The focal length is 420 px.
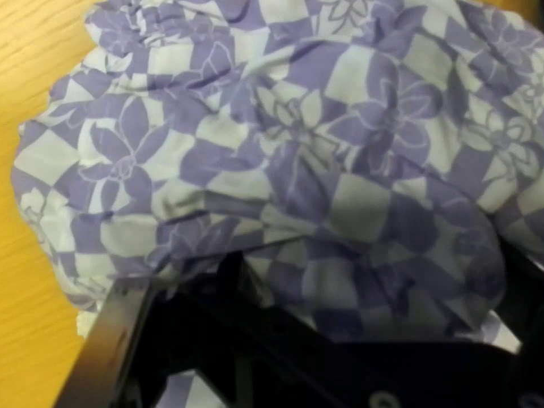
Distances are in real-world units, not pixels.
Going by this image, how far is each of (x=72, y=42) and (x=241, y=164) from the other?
14.5 centimetres

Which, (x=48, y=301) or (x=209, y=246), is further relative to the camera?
(x=48, y=301)

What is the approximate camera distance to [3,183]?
22.8 cm

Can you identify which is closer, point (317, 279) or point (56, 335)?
point (317, 279)

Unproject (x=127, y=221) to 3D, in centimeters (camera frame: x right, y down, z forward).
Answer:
(-4.1, 0.5, 12.1)

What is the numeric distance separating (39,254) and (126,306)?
0.163 meters

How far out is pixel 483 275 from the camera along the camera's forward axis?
116mm

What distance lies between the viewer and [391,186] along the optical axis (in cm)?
11.6

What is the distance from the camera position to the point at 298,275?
115 millimetres

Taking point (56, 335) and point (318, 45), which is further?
point (56, 335)

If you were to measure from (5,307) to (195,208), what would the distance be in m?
0.191

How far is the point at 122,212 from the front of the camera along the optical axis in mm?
122

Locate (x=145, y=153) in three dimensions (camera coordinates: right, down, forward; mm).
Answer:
(-37, -15, 125)

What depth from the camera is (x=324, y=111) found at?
0.121m

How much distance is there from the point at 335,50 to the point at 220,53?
36mm

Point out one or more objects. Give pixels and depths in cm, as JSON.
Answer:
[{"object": "checkered shirt", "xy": [379, 131], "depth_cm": 11.7}]

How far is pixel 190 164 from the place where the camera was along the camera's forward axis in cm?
12.0

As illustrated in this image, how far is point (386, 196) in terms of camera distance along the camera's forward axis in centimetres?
11.6
